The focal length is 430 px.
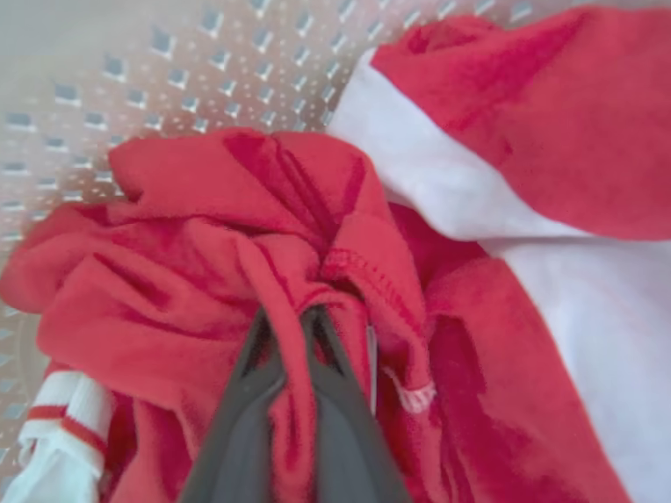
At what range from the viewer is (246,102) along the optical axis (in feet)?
0.494

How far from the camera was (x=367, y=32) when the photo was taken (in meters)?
0.150

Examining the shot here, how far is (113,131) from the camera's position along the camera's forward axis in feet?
0.415

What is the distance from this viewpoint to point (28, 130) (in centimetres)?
10.6

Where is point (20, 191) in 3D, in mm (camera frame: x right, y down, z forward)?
(-97, -19, 123)

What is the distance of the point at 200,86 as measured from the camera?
0.436 ft

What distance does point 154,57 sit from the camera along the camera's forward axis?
0.368 feet

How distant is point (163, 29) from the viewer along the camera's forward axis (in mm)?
107

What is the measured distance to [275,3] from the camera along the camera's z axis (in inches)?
4.76

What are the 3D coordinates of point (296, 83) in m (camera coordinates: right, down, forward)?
(-0.014, -0.059, 0.156)

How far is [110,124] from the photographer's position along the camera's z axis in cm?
12.3

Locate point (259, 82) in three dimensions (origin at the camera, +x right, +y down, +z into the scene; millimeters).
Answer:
(-26, -57, 146)
